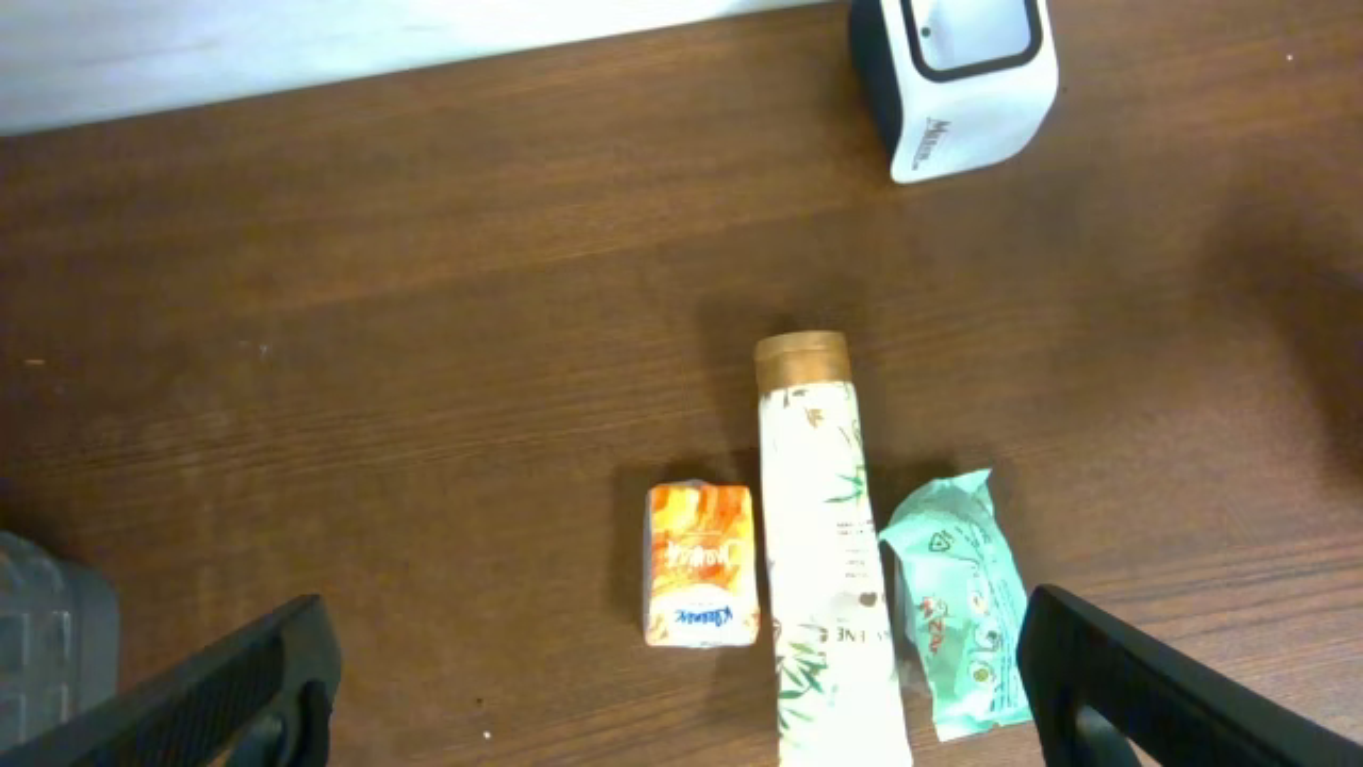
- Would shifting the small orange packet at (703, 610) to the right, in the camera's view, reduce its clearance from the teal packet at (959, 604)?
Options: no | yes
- yes
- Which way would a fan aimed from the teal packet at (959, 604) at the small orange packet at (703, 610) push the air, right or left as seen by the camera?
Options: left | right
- left
